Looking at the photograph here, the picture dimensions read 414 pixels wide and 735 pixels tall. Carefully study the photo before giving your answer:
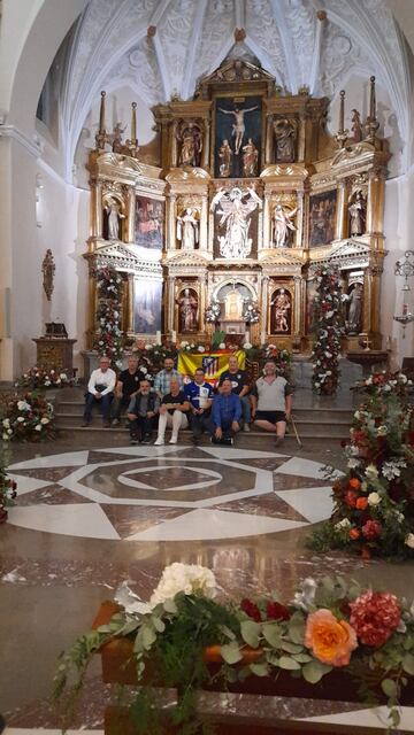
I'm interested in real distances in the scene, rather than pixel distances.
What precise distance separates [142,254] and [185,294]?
1.84 meters

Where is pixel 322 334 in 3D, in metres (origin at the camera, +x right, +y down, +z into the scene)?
(2.54, -0.72, 13.01)

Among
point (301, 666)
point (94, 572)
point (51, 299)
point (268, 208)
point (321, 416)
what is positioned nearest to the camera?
point (301, 666)

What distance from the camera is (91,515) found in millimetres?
5414

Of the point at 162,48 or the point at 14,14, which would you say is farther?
the point at 162,48

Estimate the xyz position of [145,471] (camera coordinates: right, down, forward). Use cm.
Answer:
(-76, 128, 727)

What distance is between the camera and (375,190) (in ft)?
54.1

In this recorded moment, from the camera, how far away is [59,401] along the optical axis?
1117 cm

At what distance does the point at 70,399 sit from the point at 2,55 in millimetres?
7488

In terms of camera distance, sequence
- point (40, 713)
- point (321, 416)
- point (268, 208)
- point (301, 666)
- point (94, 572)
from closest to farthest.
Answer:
point (301, 666) → point (40, 713) → point (94, 572) → point (321, 416) → point (268, 208)

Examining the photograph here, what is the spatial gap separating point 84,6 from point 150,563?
13.8 metres

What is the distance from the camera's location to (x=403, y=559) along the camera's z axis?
14.2 feet

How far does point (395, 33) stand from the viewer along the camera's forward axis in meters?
15.5

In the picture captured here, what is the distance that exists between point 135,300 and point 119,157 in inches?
168

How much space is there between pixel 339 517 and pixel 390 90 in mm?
15097

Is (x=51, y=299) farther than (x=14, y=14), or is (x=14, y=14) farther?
(x=51, y=299)

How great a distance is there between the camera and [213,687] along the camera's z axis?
168 centimetres

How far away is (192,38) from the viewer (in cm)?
1842

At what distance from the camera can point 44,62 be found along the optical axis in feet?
43.7

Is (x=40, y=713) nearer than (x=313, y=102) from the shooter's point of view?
Yes

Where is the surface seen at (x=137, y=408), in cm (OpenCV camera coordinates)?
(-113, 66, 959)

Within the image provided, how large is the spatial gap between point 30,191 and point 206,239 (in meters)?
6.55

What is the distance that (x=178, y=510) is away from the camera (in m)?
5.61
